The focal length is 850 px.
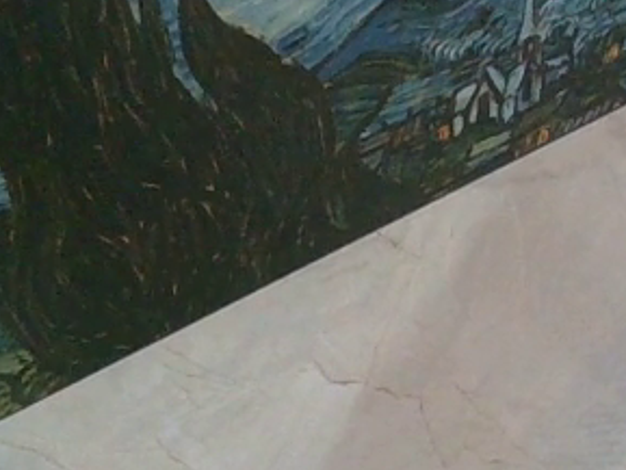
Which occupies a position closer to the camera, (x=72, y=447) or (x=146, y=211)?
(x=146, y=211)

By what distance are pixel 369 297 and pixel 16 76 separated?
18.8 centimetres

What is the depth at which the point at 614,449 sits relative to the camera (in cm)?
47.4

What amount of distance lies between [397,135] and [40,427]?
0.462ft

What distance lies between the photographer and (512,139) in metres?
0.137

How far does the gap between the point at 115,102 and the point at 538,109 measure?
0.071 meters

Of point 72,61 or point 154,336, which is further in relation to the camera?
point 154,336

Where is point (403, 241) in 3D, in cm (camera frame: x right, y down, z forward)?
(2.8, 0.2, 26.0)

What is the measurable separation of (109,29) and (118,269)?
0.031 meters

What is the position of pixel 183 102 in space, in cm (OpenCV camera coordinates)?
(-1.4, -1.5, 9.9)

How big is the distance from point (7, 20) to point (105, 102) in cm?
1.3

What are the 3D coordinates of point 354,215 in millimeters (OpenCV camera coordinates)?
(6, -3, 126)

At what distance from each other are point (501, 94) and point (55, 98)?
0.222 ft

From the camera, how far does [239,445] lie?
0.270 metres

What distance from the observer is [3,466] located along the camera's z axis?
8.59 inches

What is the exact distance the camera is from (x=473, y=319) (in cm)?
30.7

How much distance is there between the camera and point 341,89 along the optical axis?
0.365 ft

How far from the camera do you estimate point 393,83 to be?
0.116 m

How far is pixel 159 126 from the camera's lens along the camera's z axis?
99 millimetres

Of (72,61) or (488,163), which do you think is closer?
(72,61)

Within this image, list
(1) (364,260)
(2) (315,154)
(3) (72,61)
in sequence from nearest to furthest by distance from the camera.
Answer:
(3) (72,61), (2) (315,154), (1) (364,260)

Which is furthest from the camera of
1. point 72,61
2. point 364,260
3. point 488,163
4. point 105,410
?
point 364,260

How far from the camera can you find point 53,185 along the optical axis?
0.096 metres
